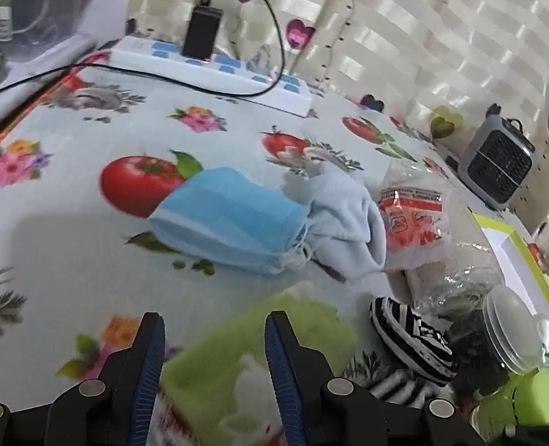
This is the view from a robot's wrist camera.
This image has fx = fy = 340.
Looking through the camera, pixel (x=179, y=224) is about 7.7 in away.
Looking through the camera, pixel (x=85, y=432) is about 2.2 in away.
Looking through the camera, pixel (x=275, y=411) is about 5.2 in away.
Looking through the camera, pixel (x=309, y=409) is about 2.9 in away.
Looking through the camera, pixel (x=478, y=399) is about 7.9 in away.
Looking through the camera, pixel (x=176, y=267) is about 7.7 in away.
